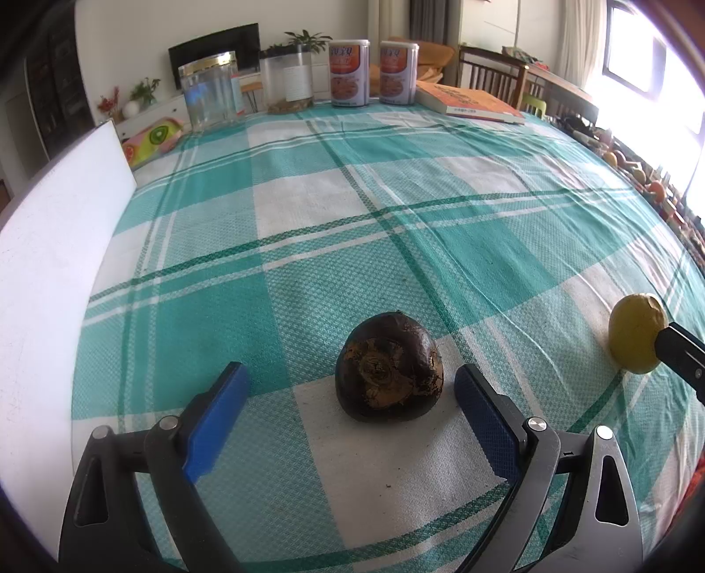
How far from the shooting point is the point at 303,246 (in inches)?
6.44

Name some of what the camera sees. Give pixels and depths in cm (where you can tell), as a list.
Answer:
- glass jar (212,91)
- clear container (289,82)
- orange book (469,102): 35.7 cm
- white board (57,265)

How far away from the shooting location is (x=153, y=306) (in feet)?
0.447

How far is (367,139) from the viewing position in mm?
269

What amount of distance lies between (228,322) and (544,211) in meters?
0.268

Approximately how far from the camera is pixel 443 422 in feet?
0.325

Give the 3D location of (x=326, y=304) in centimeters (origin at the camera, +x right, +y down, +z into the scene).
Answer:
(-1.1, 0.6, 13.6)

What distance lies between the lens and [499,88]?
1.362 m

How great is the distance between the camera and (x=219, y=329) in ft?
0.419

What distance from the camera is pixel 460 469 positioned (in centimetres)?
8.6

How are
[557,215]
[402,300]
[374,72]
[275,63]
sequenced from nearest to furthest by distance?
[402,300] < [557,215] < [275,63] < [374,72]

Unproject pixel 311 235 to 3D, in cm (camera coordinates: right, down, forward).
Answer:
(-2.4, -3.6, 16.9)

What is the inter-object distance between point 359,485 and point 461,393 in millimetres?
55

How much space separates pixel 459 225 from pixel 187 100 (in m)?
0.412

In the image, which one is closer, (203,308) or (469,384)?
(469,384)

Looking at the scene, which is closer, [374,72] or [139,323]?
[139,323]

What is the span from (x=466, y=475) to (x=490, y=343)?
6.5 centimetres

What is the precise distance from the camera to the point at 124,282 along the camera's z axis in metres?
0.148
